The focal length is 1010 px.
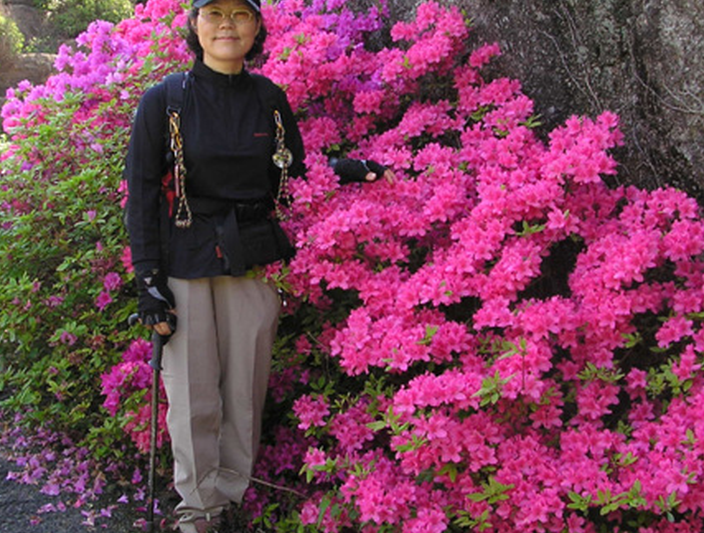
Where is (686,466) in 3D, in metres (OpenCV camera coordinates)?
(0.89, 0.53, 2.69)

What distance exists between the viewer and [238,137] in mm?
3299

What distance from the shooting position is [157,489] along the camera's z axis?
398cm

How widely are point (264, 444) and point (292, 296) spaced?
58cm

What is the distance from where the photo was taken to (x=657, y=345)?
331 cm

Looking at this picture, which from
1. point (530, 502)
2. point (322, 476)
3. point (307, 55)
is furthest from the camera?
point (307, 55)

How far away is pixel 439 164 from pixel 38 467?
2120 millimetres

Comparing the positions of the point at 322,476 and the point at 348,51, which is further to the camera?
the point at 348,51

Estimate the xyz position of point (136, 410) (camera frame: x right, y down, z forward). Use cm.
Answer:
(-82, 54, 378)

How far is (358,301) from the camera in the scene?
11.8 feet

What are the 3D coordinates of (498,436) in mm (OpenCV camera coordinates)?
(425, 493, 2926)

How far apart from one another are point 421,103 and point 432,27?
0.32m

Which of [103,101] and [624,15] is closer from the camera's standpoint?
[624,15]

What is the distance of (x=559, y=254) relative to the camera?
11.8 ft

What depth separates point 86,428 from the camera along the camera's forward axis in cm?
440

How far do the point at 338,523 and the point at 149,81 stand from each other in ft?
7.06

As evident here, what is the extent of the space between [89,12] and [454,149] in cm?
1937

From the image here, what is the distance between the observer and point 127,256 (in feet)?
12.9

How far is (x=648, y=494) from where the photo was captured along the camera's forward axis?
2.68 metres

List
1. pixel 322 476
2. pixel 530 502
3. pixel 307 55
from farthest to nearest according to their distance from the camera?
pixel 307 55
pixel 322 476
pixel 530 502

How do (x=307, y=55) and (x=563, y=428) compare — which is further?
(x=307, y=55)

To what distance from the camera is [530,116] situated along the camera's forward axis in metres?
3.81

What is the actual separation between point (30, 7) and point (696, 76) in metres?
20.3
